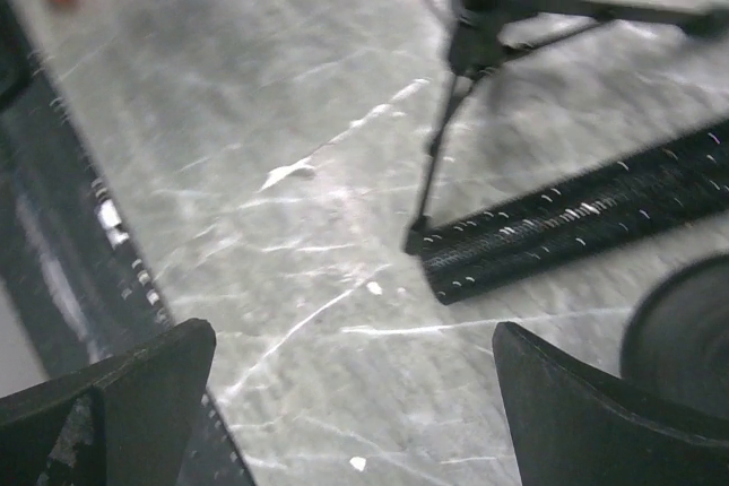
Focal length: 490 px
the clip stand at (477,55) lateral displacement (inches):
right by 1.8
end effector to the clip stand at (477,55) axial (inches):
3.8
